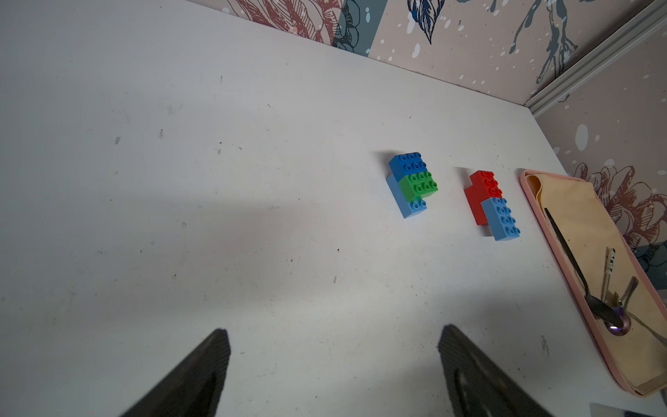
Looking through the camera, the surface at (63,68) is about 26 cm away.
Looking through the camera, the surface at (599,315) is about 39 cm away.
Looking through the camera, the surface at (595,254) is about 48 cm away.
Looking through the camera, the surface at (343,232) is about 30 cm away.
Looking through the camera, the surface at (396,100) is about 47 cm away.
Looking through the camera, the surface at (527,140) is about 60 cm away.
